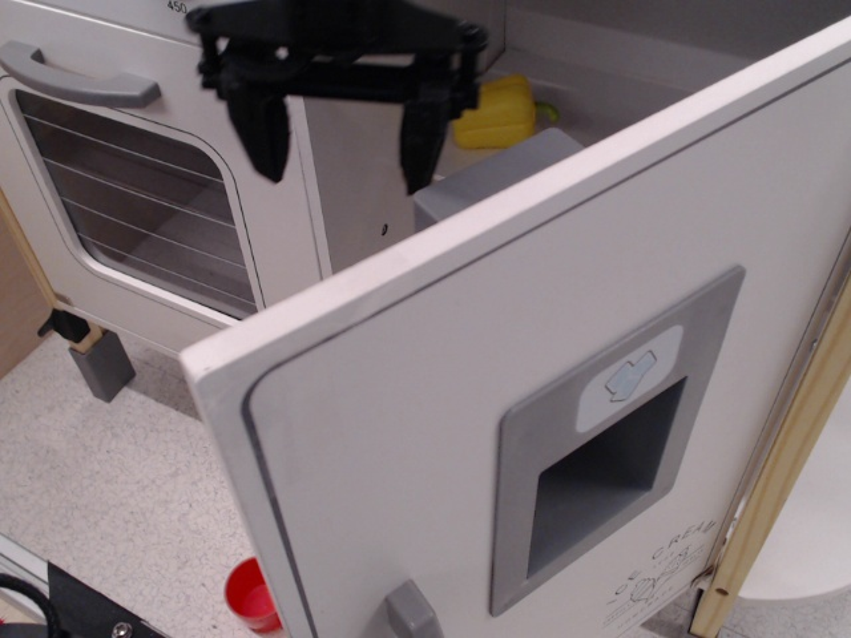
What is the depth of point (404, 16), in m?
0.280
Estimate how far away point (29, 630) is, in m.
0.261
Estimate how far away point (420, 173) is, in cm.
31.1
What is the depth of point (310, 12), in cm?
25.9
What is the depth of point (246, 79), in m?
0.281
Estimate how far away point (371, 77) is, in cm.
28.8
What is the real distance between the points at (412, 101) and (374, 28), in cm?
2.8
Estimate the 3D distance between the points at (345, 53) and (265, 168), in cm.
6.6
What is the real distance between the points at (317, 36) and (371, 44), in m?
0.018
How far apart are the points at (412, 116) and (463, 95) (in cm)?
2.0
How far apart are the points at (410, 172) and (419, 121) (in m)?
0.027
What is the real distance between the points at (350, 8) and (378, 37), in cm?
1.8
